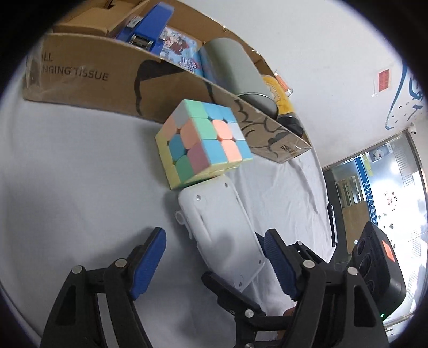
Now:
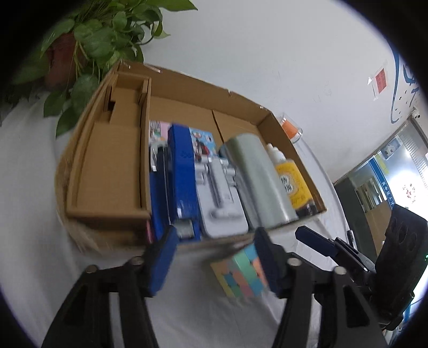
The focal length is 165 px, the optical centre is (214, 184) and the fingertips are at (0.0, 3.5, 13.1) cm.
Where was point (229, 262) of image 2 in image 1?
[176, 111]
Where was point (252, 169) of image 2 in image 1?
[227, 58]
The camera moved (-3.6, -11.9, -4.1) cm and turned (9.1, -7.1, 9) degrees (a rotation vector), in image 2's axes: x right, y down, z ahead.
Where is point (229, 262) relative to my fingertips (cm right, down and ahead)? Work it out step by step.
In image 1: (176, 111)
Lens distortion: too large to triangulate
Depth by eye ≈ 16.6 cm
Right of the camera ≈ 1.6 cm
Down from the camera ≈ 8.7 cm
Offset = (right, down, depth) - fingertips = (1.6, 8.7, 16.6) - (0.0, 3.5, 13.1) = (1.6, 5.2, 3.5) cm
Is that point where the fingertips would close? no
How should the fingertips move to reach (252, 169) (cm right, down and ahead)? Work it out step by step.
In image 1: (227, 58)
Lens distortion: too large to triangulate
Depth by eye ≈ 23.3 cm
Right of the camera = (x - centre x) × depth / focal length = (252 - 214) × 23.3 / 165 = 5.4 cm
Down from the camera = (y - centre y) × depth / focal length = (169 - 184) × 23.3 / 165 = -2.1 cm
Offset = (right, down, depth) - fingertips = (5.4, -2.1, 23.3) - (0.0, 3.5, 13.1) = (5.4, -5.6, 10.2) cm
Is that point where the fingertips would close? no
